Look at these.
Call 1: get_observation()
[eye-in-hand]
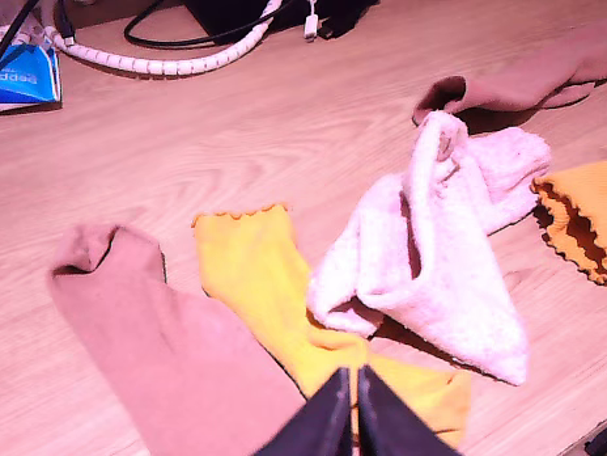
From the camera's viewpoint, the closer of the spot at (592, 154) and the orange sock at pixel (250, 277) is the orange sock at pixel (250, 277).
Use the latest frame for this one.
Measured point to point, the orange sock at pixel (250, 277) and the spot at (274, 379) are 2.9 in apart.
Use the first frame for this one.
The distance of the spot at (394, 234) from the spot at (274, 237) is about 3.4 in.
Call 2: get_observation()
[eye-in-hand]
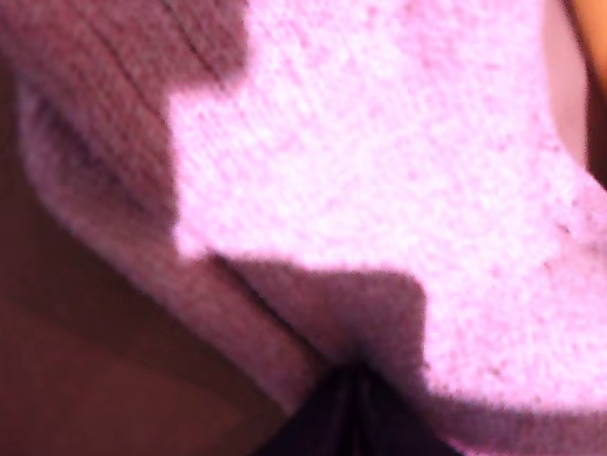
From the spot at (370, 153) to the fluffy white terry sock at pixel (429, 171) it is 0.5 in.
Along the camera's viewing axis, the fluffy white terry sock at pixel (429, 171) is 4.3 in out.
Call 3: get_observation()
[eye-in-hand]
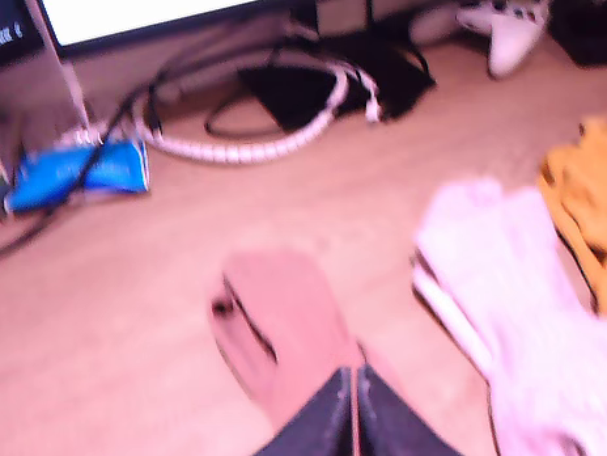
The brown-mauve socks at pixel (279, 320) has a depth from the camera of 15.6 in.
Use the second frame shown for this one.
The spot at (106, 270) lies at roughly 4.7 in from the camera.
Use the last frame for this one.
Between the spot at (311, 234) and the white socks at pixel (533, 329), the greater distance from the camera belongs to the spot at (311, 234).
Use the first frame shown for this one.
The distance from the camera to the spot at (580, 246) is 14.8 in.
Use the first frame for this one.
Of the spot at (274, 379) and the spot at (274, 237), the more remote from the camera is the spot at (274, 237).
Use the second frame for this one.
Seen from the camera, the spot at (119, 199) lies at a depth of 4.2 in.
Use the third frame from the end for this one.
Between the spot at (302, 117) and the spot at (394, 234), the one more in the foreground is the spot at (394, 234).
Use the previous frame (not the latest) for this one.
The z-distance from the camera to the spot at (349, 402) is 4.5 in.
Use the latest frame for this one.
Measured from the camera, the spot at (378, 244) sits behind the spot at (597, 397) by 5.8 in.
